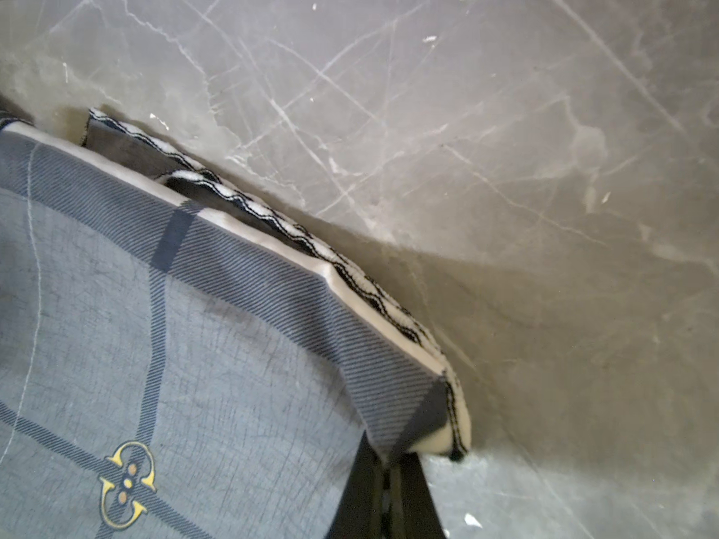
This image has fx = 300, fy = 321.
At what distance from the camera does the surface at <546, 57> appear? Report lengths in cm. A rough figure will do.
10 centimeters.
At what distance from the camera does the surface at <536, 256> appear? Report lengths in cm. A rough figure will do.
10 centimeters.
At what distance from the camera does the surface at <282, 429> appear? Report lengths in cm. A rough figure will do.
11 centimeters.
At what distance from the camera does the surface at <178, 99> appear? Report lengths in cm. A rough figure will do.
14 centimeters.
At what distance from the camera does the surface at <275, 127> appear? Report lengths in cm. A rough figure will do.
13 centimeters.
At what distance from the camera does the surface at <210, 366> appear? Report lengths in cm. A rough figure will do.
12 centimeters.
